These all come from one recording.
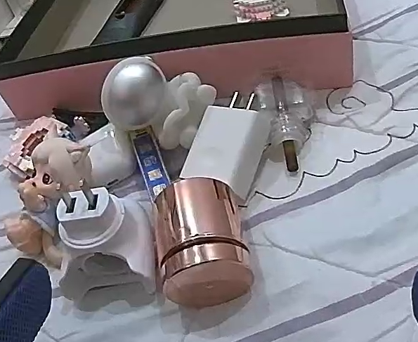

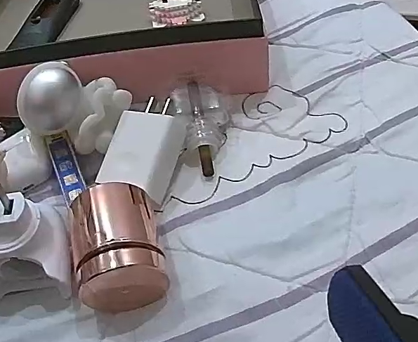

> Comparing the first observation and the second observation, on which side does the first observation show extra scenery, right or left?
Left.
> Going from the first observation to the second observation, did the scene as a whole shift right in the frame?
No.
